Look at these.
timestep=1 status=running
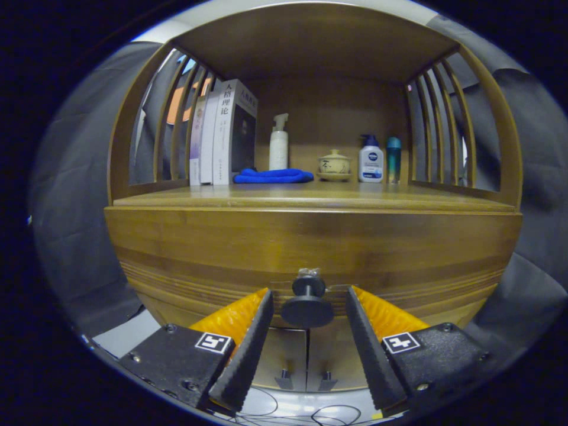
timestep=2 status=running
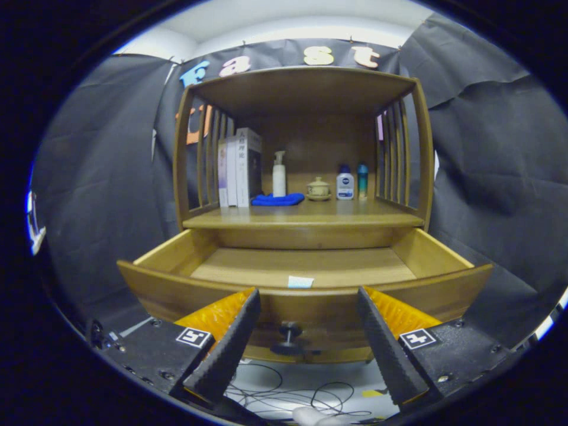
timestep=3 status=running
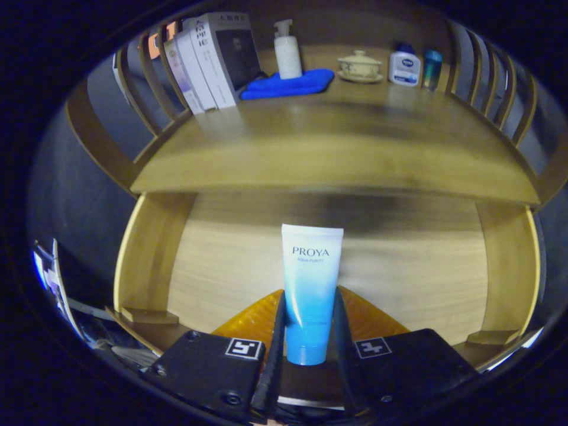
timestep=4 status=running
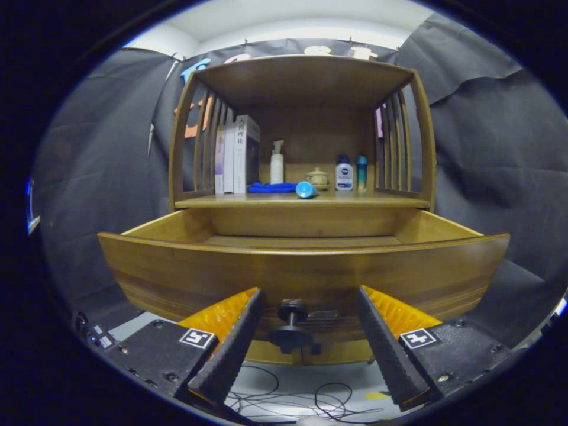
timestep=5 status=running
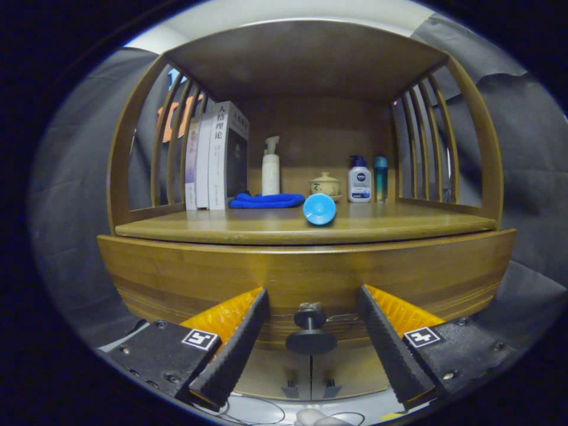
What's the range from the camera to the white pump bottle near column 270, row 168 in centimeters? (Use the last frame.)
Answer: Approximately 45.2 cm.
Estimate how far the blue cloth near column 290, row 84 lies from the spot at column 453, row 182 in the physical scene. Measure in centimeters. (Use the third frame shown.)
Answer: Roughly 23.8 cm.
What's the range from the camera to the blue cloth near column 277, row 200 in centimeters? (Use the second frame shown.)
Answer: Somewhere near 55.7 cm.
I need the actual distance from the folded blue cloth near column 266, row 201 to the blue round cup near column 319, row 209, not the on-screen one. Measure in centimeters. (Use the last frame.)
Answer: It comes to 20.4 cm.
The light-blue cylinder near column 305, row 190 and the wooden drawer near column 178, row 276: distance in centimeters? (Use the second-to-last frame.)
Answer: It comes to 25.7 cm.
